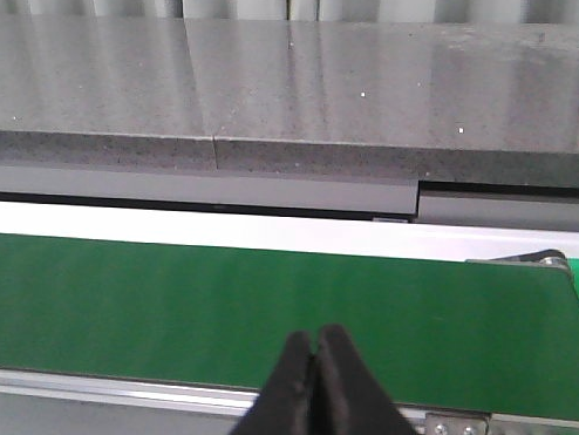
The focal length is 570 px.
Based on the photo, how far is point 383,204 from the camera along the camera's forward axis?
62.2 centimetres

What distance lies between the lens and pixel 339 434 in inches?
3.06

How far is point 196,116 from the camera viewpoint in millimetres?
668

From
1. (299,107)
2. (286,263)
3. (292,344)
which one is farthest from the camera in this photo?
(299,107)

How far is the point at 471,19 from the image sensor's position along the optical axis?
1.05 metres

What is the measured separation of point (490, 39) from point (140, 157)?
0.62 metres

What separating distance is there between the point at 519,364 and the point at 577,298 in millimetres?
87

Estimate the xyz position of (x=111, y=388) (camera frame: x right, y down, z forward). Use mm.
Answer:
(-111, 107, 368)

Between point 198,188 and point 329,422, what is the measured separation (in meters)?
0.58

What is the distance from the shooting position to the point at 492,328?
1.227 feet

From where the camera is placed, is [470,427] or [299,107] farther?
[299,107]

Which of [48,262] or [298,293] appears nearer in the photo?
[298,293]

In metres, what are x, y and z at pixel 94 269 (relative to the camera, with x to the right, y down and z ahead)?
(-0.154, 0.041, 0.464)

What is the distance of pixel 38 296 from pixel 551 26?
945mm

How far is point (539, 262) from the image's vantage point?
438 millimetres

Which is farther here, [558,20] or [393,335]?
[558,20]

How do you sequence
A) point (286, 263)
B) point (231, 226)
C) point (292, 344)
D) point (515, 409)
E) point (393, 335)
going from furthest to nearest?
point (231, 226) > point (286, 263) > point (393, 335) > point (515, 409) > point (292, 344)

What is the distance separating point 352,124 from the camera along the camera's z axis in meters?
0.63

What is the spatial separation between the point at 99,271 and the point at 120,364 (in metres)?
0.11

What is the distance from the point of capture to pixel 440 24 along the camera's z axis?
1046mm

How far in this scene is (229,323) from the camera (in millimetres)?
398

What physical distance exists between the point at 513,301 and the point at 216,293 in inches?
8.39

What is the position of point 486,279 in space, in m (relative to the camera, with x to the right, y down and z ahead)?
(0.146, 0.046, 0.419)
